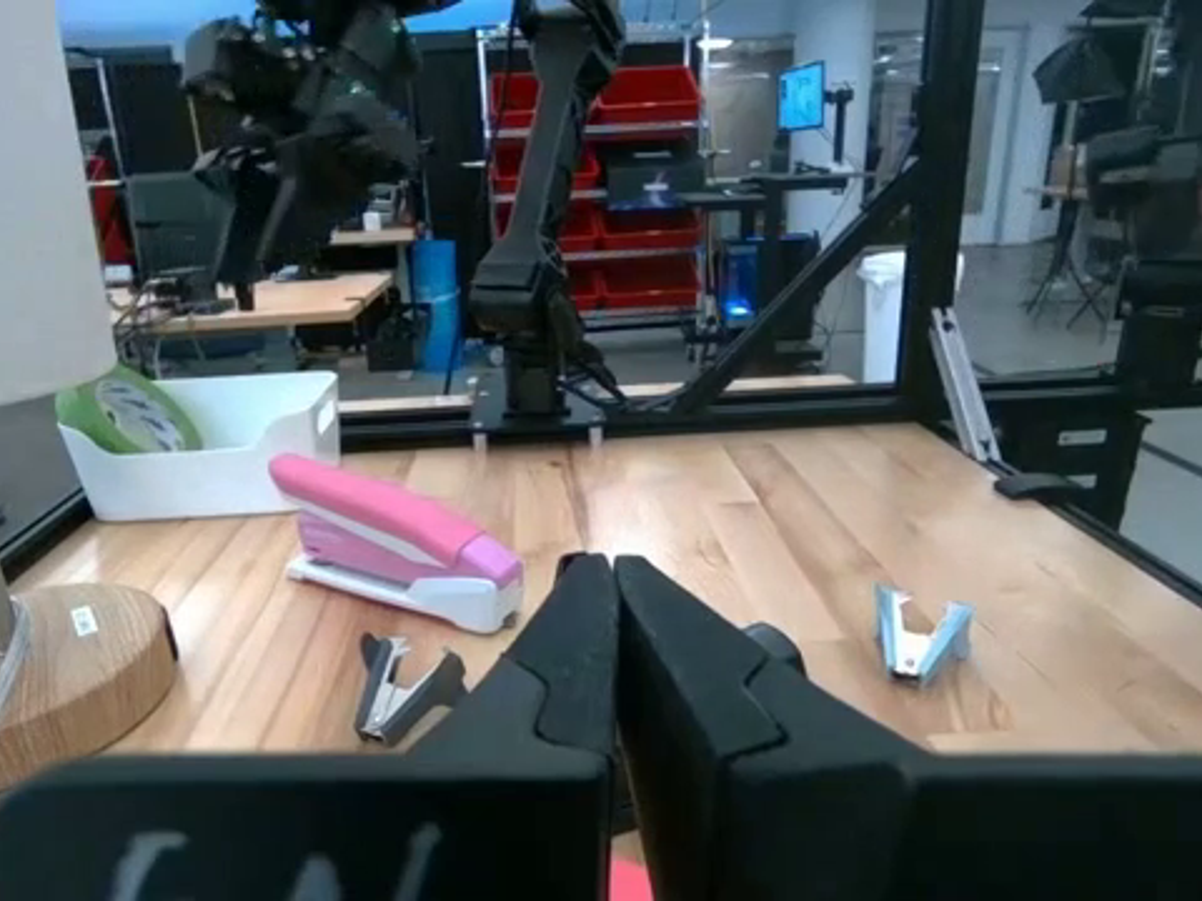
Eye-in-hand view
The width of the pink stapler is 2.6 inches.
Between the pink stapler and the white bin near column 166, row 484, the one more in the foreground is the pink stapler.
